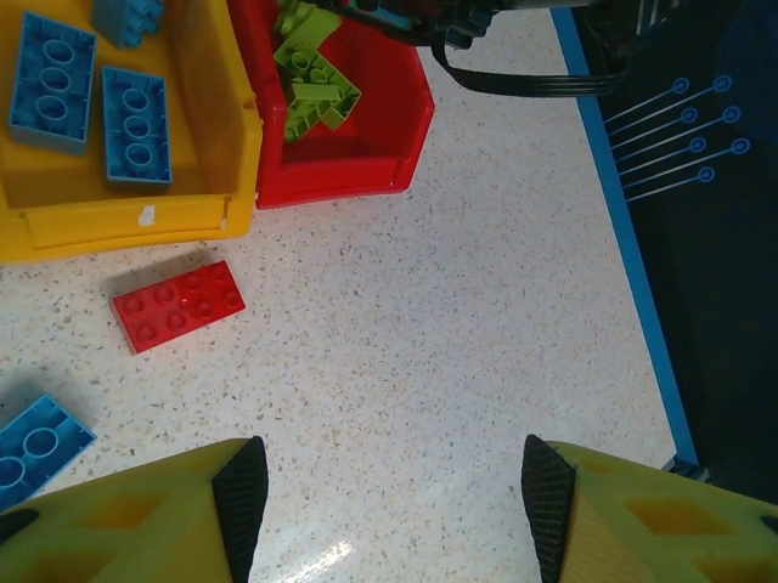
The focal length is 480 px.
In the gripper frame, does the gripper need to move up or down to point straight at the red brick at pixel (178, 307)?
In gripper coordinates, pointing straight at the red brick at pixel (178, 307) requires the gripper to move down.
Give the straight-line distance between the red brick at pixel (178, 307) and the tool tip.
From the fingertips, the distance to the red brick at pixel (178, 307) comes to 20.5 cm.
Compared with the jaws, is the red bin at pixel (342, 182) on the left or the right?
From the hand's current position, the red bin at pixel (342, 182) is to the left.
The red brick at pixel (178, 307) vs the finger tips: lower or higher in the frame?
In the frame, the red brick at pixel (178, 307) appears higher than the finger tips.
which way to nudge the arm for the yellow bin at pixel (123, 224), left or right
The yellow bin at pixel (123, 224) is positioned to the gripper's left.
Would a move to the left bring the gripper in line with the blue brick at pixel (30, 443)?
Yes
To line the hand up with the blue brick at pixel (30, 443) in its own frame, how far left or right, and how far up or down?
To line the gripper up with the blue brick at pixel (30, 443) in its own frame, it should move 16.5 cm to the left and 8.5 cm down.
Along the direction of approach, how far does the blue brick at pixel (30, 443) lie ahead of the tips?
The remaining forward travel before the fingers are even with the blue brick at pixel (30, 443) is 8.7 cm.
